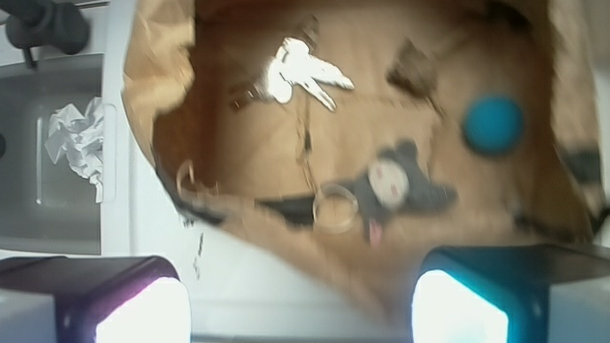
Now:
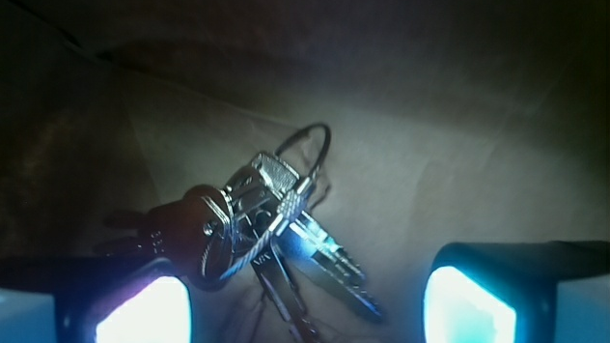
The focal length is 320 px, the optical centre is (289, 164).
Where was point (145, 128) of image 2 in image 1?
[231, 49]
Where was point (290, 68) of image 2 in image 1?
[286, 5]
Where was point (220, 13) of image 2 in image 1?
out of view
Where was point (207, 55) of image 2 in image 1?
[249, 9]
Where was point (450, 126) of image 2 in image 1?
[356, 10]
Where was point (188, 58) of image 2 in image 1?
[241, 13]
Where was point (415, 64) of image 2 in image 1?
out of view
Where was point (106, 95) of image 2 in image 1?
[206, 41]
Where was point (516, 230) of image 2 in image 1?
[392, 41]
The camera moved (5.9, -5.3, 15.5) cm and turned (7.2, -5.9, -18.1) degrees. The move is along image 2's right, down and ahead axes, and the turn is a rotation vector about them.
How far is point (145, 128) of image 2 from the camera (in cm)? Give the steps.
Match in image 1: (231, 49)
Lens distortion: small
Without the rotation = (231, 49) rotated by (-7.2, 5.9, 18.1) degrees = (296, 86)
Parallax in x = 296 - 145 = 151 px
Pixels from centre = 296 - 289 = 7 px
Depth = (focal length · move right - pixels from centre · move ahead) / parallax = (320 · 5.9 - 7 · 15.5) / 151 = (1888 - 108.5) / 151 = 1779.5 / 151 = 11.8 cm
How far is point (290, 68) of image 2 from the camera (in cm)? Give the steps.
Match in image 1: (286, 5)
Lens distortion: small
Without the rotation = (286, 5) rotated by (-7.2, 5.9, 18.1) degrees = (359, 62)
Parallax in x = 359 - 290 = 69 px
Pixels from centre = 359 - 289 = 70 px
Depth = (focal length · move right - pixels from centre · move ahead) / parallax = (320 · 5.9 - 70 · 15.5) / 69 = (1888 - 1085) / 69 = 803 / 69 = 11.6 cm
